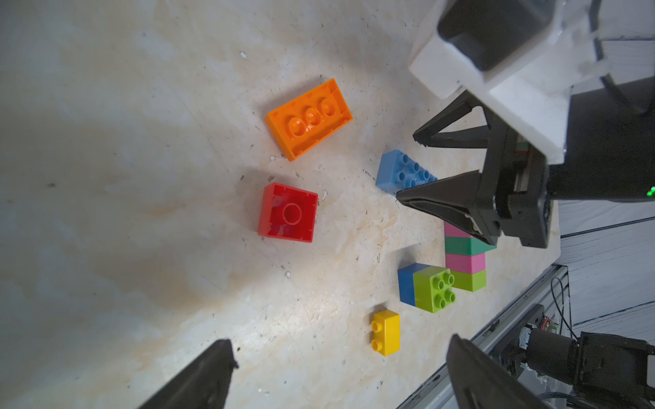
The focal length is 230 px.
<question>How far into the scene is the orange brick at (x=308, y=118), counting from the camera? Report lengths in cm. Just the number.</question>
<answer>16.6</answer>
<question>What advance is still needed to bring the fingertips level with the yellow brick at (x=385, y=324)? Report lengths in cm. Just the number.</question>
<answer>7.6</answer>
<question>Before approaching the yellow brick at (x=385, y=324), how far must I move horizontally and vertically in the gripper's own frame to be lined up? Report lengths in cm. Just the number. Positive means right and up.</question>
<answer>4.3, -8.0</answer>
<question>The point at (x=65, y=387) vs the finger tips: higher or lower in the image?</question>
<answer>lower</answer>
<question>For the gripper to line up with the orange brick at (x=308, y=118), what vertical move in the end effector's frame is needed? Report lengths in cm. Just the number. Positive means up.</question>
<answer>7.2</answer>
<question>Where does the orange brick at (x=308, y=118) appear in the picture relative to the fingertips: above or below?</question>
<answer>above</answer>
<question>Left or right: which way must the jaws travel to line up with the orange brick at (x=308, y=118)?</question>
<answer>left</answer>
